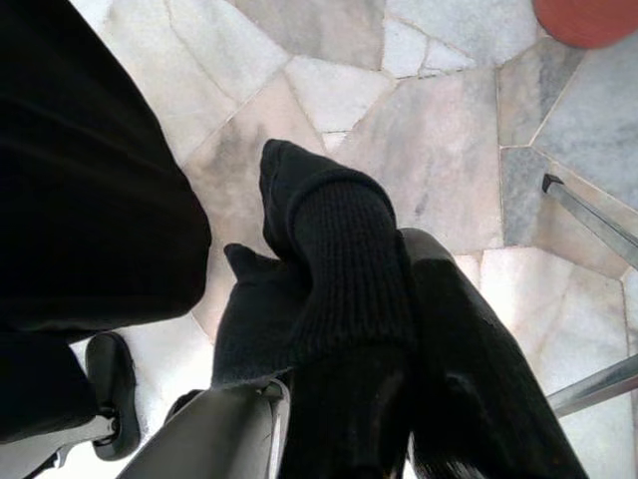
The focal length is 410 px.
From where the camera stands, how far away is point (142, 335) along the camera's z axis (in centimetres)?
65.7

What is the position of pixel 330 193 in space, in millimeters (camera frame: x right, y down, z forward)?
(2, -8, 76)

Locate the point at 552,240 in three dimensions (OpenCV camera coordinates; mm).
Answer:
(390, 9, 668)

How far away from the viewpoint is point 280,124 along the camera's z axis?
69.0cm

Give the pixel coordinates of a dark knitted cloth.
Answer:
[329,288]

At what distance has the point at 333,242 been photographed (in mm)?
66

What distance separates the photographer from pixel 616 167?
67.9cm

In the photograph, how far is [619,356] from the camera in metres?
0.660

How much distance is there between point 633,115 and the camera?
0.687 meters

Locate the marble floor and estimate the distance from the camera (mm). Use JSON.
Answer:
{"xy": [439, 129], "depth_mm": 683}

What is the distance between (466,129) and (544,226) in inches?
8.20

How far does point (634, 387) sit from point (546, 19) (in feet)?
1.947

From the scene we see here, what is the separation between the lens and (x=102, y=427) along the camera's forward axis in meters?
0.587

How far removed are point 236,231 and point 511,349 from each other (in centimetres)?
63.6

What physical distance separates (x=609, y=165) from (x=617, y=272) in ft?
0.597

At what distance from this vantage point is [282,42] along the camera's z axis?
0.703 m
